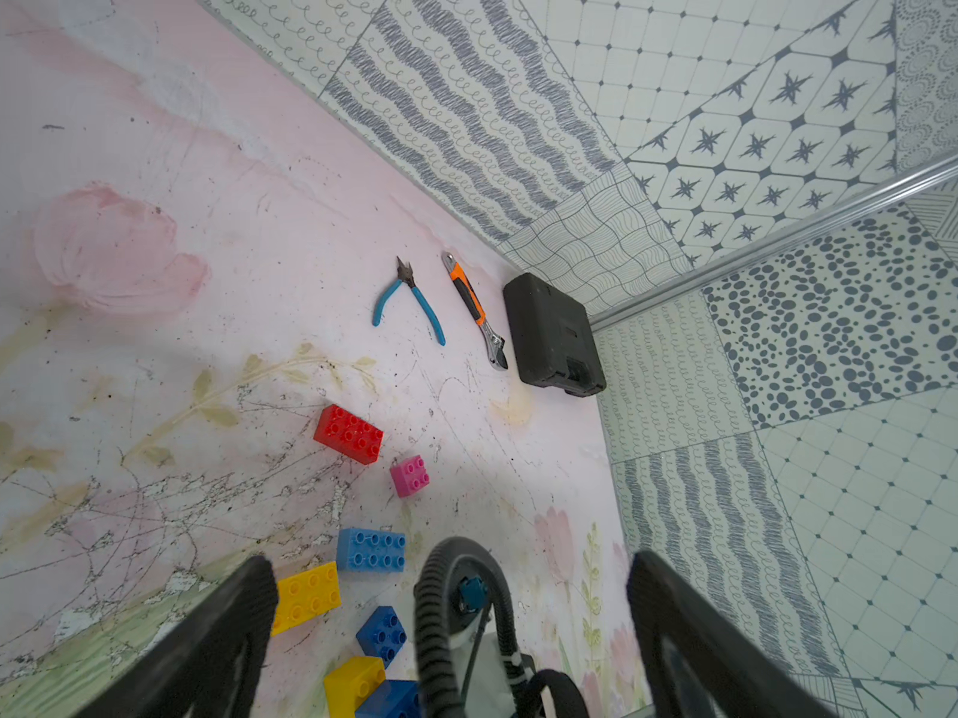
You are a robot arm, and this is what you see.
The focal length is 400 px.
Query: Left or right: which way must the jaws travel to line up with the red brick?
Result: Left
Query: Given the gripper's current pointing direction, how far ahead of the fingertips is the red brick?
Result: 25 centimeters
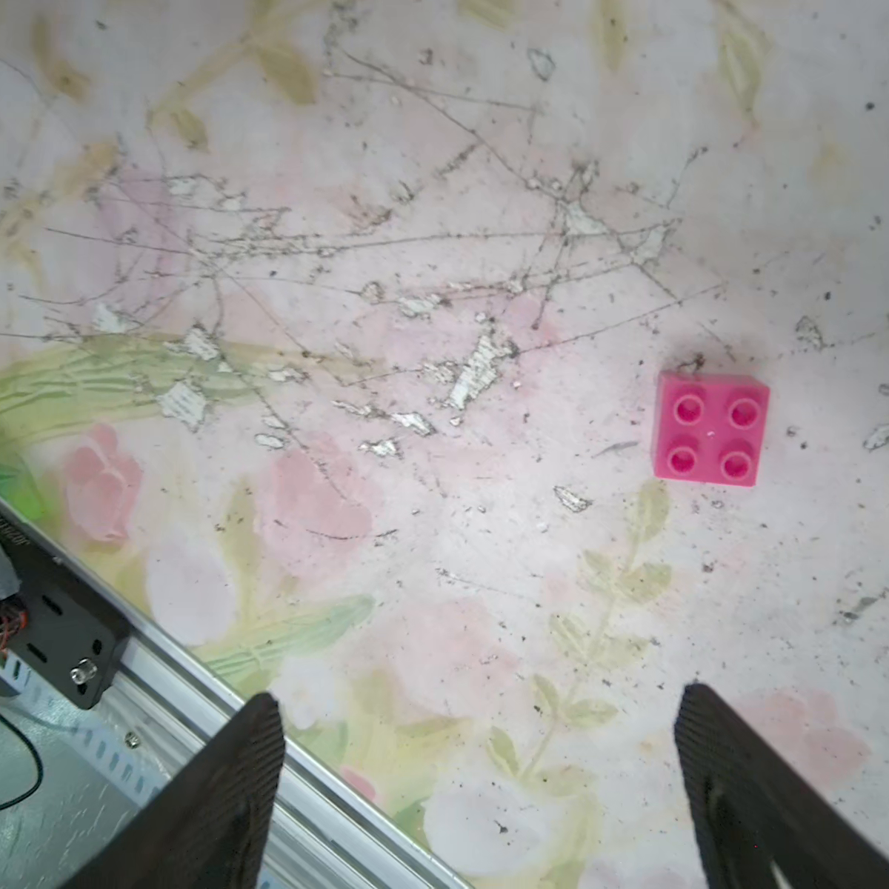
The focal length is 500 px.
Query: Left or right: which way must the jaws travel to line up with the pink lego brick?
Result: Right
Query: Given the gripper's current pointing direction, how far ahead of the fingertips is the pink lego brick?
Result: 8 centimeters
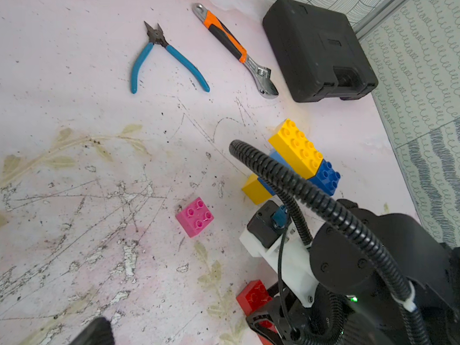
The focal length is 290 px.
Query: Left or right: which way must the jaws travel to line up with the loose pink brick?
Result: Left
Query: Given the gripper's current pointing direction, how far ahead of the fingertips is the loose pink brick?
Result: 22 centimeters
